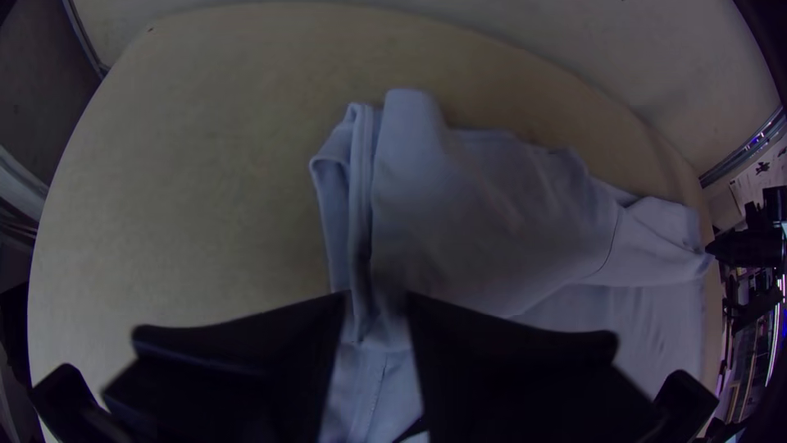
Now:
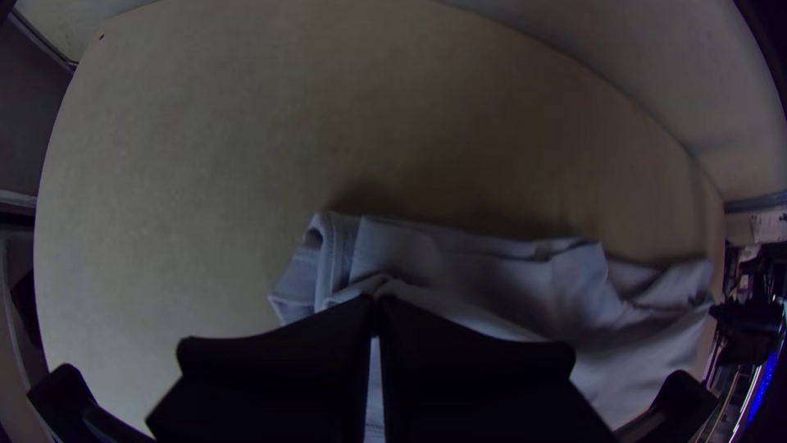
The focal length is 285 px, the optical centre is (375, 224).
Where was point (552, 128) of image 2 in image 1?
[510, 84]
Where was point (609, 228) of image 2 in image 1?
[577, 154]
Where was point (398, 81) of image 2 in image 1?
[392, 54]
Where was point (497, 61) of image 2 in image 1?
[460, 46]
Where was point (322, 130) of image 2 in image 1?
[342, 76]
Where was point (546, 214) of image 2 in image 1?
[518, 133]
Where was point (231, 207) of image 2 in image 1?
[271, 117]
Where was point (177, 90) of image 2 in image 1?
[224, 56]
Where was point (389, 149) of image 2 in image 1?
[391, 86]
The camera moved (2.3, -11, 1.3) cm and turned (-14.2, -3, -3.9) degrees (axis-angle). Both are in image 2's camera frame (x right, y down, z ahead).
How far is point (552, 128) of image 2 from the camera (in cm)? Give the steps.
Same point in image 1: (510, 84)
Lens distortion: too large to triangulate
Depth ≈ 17.6 cm
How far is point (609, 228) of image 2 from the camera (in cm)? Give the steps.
Same point in image 1: (577, 154)
Lens distortion: too large to triangulate
Depth ≈ 17.7 cm
